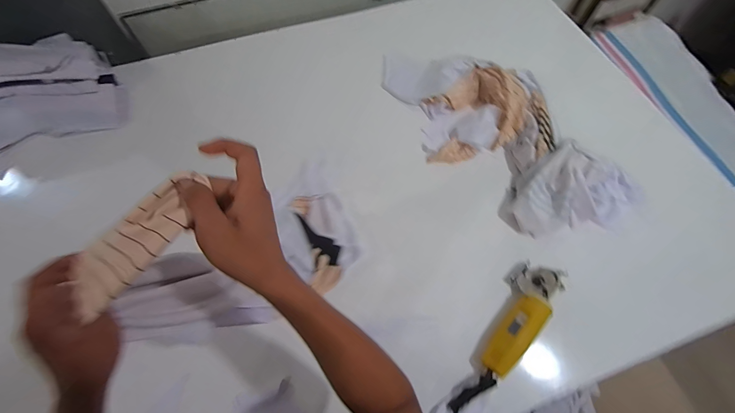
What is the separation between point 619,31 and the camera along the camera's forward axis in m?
1.182

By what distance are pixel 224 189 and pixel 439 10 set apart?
4.065 feet

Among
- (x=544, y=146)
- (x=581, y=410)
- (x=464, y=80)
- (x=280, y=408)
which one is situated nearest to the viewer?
(x=280, y=408)

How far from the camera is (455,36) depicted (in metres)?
1.191

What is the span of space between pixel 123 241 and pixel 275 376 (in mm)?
456

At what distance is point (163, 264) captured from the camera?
14.62 inches

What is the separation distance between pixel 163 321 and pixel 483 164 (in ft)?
2.434

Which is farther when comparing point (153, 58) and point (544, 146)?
point (153, 58)

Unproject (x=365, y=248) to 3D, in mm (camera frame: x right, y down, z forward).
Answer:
(-5, 97, 714)

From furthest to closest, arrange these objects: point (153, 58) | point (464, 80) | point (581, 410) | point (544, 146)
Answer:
point (581, 410)
point (153, 58)
point (464, 80)
point (544, 146)

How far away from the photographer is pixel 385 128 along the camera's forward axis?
0.855 m

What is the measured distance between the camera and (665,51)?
108.5cm

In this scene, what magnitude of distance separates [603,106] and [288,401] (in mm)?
1248

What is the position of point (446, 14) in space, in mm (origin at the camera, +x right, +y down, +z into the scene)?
(304, -738, 1190)

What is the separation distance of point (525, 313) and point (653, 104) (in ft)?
2.734

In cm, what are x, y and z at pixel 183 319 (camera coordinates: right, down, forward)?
(-25.9, 16.0, 43.7)

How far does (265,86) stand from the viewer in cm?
107.9

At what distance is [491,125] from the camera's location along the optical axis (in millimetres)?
815

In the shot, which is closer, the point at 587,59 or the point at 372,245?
the point at 372,245

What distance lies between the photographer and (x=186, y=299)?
0.432 m

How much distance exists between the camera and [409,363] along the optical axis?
60.6 cm

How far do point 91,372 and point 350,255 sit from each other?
454mm

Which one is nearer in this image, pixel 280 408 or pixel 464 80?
pixel 280 408
